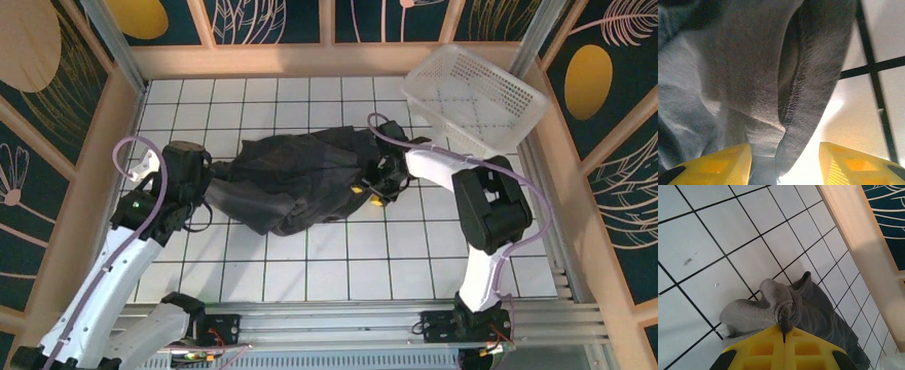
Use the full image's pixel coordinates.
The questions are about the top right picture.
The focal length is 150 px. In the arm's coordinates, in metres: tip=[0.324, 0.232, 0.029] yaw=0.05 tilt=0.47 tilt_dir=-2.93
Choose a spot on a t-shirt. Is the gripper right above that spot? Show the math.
T-shirt: pixel (773, 77)
Where the gripper would land: (791, 138)
Gap right in the image ≈ -0.009 m
Gap up in the image ≈ 0.044 m
Image right, in the arm's axes = (cos(yaw), sin(yaw)) = (cos(0.05), sin(0.05)) = (0.999, 0.050)
Image up, in the arm's axes = (-sin(yaw), cos(yaw)) = (-0.050, 0.999)
Move = gap right × image right + gap up × image up = -0.009 × (0.999, 0.050) + 0.044 × (-0.050, 0.999) = (-0.011, 0.044) m
Goal = tip + move = (0.324, 0.232) + (-0.011, 0.044) = (0.313, 0.276) m
Distance to move = √((-0.011)² + 0.044²) = 0.045 m
Lined up (within 0.02 m)? 0.045 ≥ 0.02, so no
